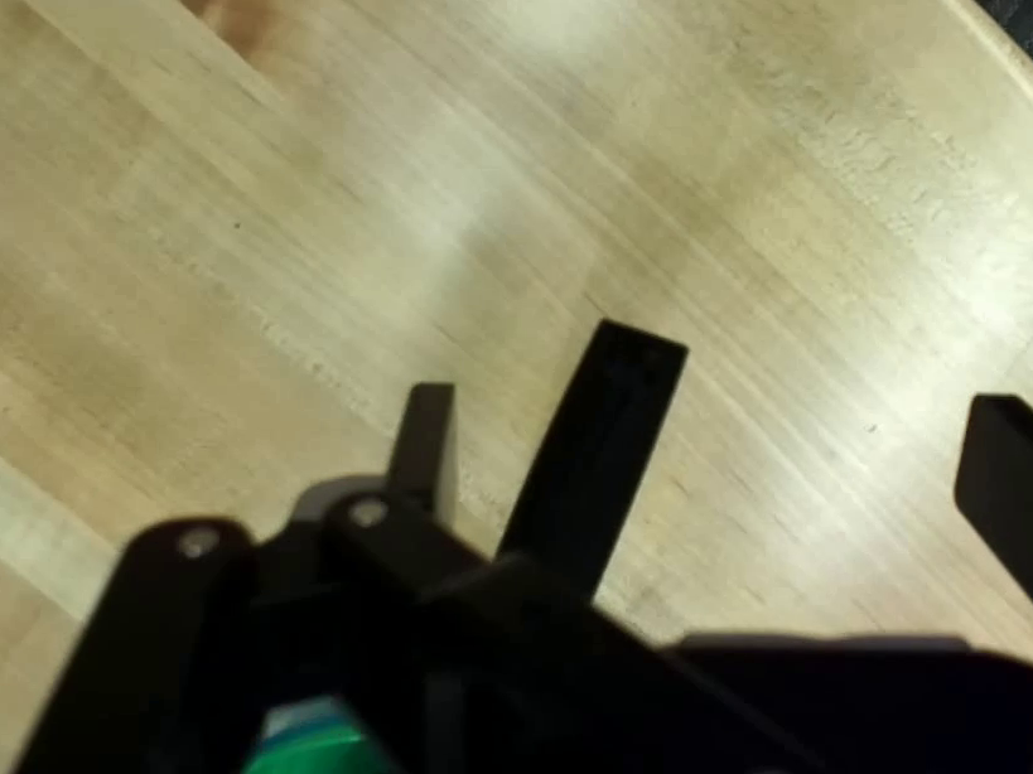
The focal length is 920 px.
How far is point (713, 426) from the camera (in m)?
0.25
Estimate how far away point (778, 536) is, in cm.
25.7
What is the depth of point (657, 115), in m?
0.23
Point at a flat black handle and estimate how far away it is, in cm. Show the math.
Position in the image: (599, 448)
Edge pixels: (545, 433), (644, 475)
Span in pixels = √((644 - 545)² + (475 - 433)²) = 108 px
Real span ≈ 2.0 cm
Depth = focal length · real span / span in pixels = 920 · 2.0 / 108 = 17.0 cm
